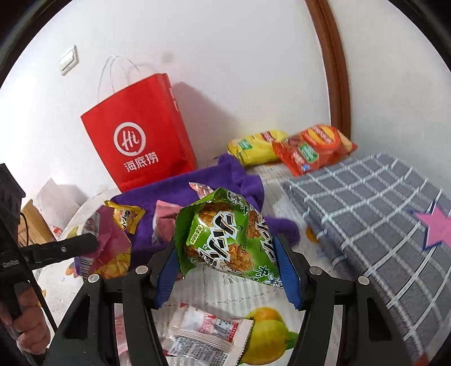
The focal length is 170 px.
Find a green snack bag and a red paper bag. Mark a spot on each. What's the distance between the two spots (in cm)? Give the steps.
Green snack bag: pixel (220, 231), depth ≈ 9.2 cm
Red paper bag: pixel (137, 131), depth ≈ 33.2 cm
Difference across the image ≈ 25.5 cm
Depth difference = 33.2 - 9.2 = 24.0 cm
Total distance = sqrt(difference across the image^2 + depth difference^2) = sqrt(25.5^2 + 24.0^2) = 35.0 cm
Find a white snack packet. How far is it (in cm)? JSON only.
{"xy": [207, 338], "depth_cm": 11.4}
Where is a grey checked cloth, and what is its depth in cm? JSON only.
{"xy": [357, 206], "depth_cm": 18.5}
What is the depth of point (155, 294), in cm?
6.2
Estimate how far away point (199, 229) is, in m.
0.094
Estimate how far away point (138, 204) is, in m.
0.370
